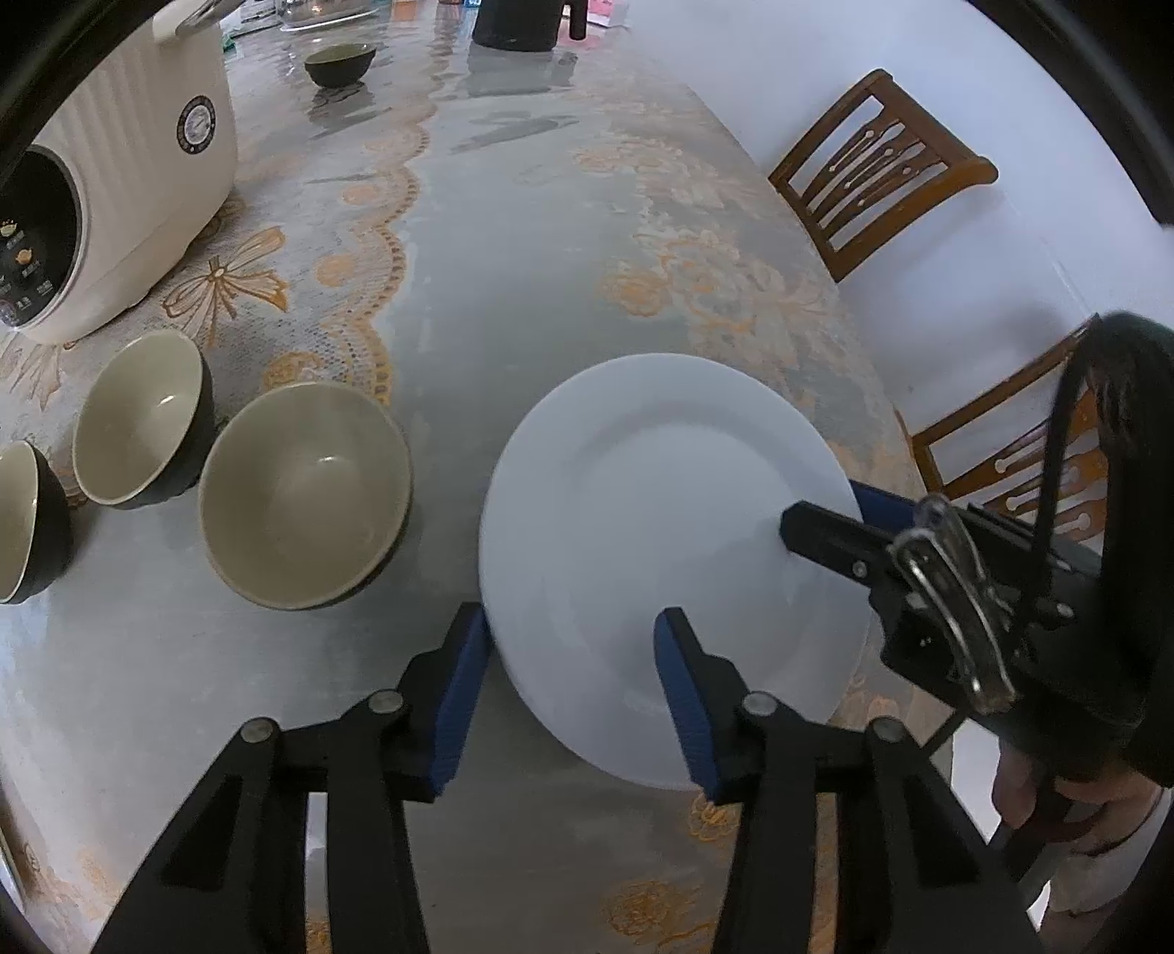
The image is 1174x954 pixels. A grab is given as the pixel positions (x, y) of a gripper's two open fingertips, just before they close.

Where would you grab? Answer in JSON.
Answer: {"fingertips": [[238, 619], [413, 417]]}

